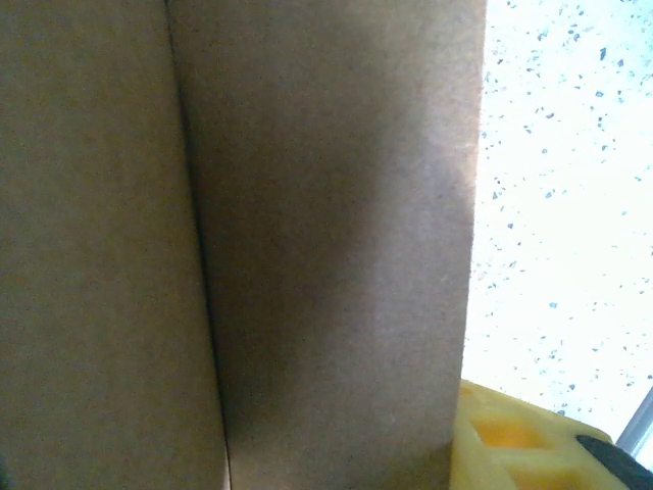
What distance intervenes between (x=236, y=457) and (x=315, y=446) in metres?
0.014

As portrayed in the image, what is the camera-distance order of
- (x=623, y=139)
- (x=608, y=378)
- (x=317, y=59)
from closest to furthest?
1. (x=317, y=59)
2. (x=623, y=139)
3. (x=608, y=378)

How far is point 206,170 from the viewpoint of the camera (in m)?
0.053

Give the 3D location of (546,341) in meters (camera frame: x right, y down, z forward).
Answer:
(0.119, 0.052, 0.213)

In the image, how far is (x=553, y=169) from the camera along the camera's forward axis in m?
0.196

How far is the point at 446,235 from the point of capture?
0.052m

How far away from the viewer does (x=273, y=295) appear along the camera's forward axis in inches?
2.19

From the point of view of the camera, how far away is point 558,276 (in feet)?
0.674

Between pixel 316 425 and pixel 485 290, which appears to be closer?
pixel 316 425

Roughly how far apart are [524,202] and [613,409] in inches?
4.87

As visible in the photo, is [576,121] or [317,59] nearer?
[317,59]

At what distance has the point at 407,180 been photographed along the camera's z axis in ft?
0.166

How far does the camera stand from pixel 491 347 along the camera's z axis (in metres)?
0.219

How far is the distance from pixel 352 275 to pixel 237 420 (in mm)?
31

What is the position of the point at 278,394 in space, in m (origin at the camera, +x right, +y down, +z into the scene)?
(-0.007, 0.023, 0.060)

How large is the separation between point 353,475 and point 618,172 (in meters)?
0.202

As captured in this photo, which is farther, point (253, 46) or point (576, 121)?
point (576, 121)

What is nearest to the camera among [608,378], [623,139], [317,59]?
[317,59]

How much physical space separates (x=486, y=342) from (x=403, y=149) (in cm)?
19.8

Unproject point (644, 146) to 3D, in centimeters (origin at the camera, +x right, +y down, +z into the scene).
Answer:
(15.1, -4.7, 18.7)

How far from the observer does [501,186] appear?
203mm

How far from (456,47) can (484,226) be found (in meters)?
0.175

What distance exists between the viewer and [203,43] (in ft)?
0.161
